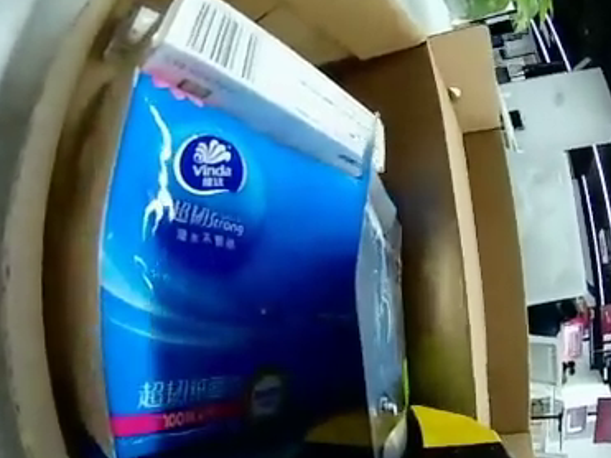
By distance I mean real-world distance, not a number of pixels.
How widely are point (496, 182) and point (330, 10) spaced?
8.77 inches

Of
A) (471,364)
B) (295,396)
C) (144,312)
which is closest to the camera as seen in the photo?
(144,312)

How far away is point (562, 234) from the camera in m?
0.856

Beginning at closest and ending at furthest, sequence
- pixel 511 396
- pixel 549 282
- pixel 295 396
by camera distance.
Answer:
pixel 295 396 → pixel 511 396 → pixel 549 282

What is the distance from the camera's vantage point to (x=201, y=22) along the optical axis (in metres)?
0.088

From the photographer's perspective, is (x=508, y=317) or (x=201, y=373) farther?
(x=508, y=317)

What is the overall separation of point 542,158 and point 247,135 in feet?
3.615

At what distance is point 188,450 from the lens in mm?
71

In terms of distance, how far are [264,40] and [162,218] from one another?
73mm

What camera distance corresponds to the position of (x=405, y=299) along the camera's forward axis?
16.2 cm

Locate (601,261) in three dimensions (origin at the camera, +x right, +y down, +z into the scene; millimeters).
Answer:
(3907, 378, 3403)

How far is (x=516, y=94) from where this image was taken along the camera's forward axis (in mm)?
3837

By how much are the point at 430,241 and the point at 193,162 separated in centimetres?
11.9

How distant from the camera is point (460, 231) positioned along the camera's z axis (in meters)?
0.157

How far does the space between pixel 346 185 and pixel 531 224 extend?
1.003 meters

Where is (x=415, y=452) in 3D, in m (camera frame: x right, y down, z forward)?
(0.029, 0.064, 0.081)

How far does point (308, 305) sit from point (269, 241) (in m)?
0.026

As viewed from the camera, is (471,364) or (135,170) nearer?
(135,170)

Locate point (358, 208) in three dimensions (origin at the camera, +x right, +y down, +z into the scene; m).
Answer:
(0.023, -0.009, 0.155)

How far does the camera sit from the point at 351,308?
0.434 feet

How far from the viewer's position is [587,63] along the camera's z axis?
3.192 meters

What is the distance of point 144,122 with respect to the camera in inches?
3.12

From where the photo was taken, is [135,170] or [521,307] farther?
[521,307]
